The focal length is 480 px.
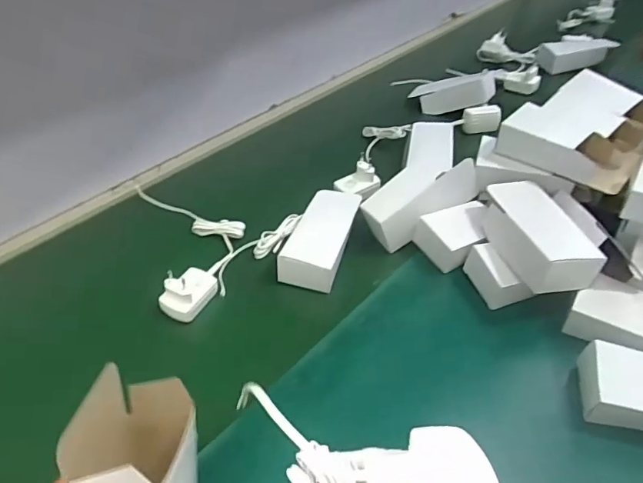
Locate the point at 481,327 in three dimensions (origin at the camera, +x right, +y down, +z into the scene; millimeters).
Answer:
(175, 94, 525)

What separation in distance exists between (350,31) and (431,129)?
16.27 inches

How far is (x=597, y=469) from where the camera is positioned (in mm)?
420

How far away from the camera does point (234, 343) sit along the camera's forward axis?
0.556m

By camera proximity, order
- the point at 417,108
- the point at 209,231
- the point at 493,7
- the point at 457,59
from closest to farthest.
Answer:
the point at 209,231
the point at 417,108
the point at 457,59
the point at 493,7

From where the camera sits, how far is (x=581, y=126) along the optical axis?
0.575 meters

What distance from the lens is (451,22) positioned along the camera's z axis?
1308 millimetres

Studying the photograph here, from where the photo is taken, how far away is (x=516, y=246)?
20.09 inches

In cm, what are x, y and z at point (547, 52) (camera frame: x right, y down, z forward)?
(48.7, -40.7, 103.7)

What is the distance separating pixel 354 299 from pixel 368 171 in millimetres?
201

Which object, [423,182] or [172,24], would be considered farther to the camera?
[172,24]

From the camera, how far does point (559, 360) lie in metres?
0.482

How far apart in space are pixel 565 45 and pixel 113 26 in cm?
90.6

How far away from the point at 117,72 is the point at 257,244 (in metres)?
0.406

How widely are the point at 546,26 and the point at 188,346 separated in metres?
1.602

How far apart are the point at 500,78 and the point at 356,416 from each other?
0.776 m

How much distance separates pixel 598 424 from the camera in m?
0.432

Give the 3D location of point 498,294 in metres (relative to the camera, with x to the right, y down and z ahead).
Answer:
(0.191, 0.057, 0.520)

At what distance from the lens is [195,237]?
635mm

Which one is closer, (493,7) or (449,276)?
(449,276)

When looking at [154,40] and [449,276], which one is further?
[154,40]

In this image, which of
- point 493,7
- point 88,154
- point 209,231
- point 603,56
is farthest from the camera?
point 493,7

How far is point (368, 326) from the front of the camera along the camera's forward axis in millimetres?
523
